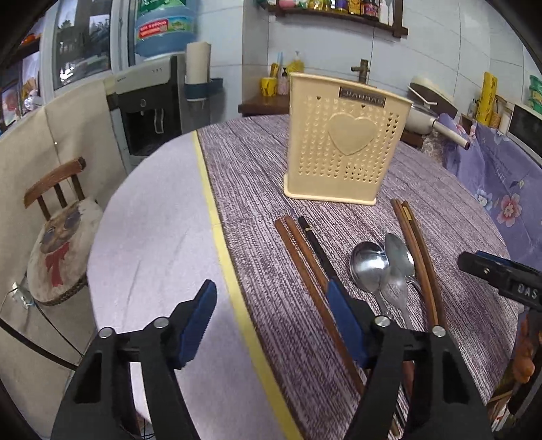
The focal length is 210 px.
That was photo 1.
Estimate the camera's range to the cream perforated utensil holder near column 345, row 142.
Approx. 207mm

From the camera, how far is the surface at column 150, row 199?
Approx. 256mm

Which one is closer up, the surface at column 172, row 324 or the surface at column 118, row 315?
The surface at column 172, row 324

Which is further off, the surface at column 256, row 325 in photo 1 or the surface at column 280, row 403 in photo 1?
The surface at column 256, row 325 in photo 1

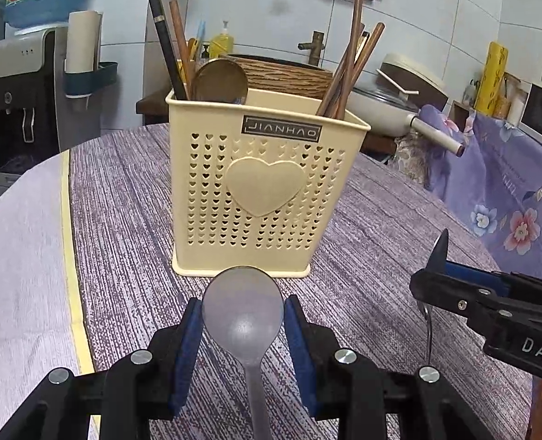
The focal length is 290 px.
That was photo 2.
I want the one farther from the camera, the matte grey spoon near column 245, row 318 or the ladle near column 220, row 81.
The ladle

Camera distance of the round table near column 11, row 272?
Approx. 186mm

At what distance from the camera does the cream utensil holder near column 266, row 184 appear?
Approx. 202mm

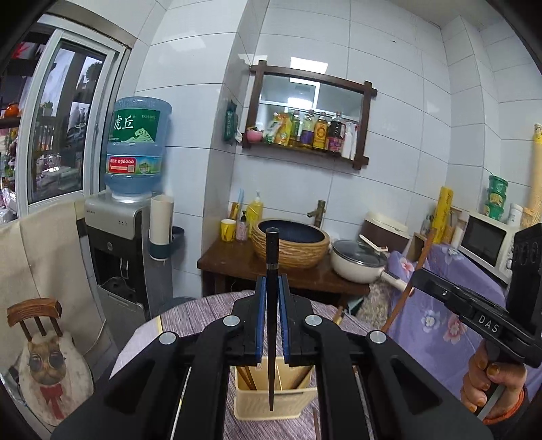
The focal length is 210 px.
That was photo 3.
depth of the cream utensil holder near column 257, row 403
Approx. 240mm

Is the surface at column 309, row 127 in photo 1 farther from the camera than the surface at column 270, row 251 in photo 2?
No

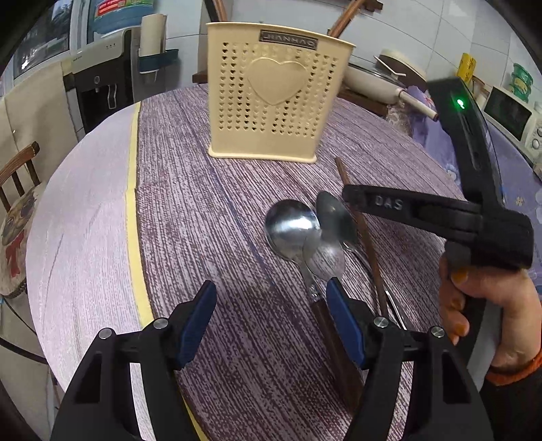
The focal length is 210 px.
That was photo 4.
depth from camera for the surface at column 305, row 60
Approx. 146mm

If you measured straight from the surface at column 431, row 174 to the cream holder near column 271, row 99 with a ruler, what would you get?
Approx. 349mm

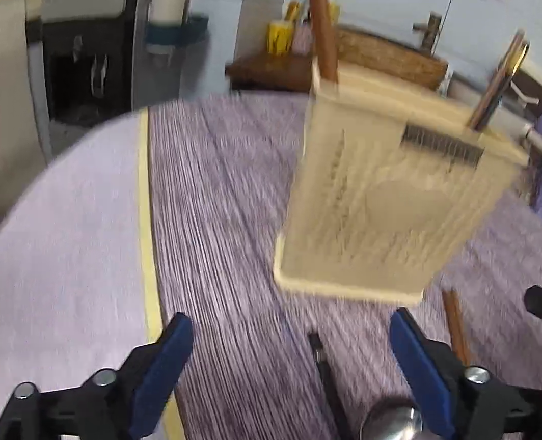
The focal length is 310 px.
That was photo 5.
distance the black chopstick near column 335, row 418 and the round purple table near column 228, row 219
Approx. 192mm

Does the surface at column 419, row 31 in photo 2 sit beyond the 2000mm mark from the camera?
No

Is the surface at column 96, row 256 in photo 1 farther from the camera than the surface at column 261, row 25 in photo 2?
No

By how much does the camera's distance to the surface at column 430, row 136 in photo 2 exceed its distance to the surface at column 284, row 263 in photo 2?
Approx. 441mm

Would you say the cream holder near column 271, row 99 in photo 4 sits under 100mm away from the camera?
No

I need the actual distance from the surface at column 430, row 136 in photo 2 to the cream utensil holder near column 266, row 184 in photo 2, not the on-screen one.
Approx. 715mm

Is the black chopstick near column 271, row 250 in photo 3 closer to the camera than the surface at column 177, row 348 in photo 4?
No

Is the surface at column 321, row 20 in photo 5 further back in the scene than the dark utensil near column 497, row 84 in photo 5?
No

